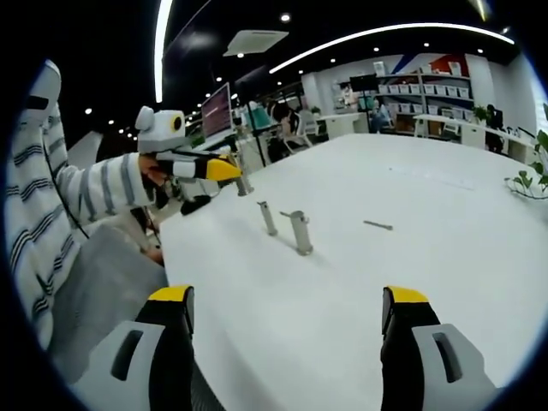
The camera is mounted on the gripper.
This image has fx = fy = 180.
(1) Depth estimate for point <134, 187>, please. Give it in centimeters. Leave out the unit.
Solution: 23.2
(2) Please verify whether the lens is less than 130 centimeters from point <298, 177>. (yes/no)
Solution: Yes
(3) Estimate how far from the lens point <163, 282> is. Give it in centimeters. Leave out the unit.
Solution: 26.9
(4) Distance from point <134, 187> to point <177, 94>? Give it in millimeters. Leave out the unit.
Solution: 4843
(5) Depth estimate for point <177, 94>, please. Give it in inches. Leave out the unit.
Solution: 130.9
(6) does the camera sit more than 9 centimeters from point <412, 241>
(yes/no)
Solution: Yes
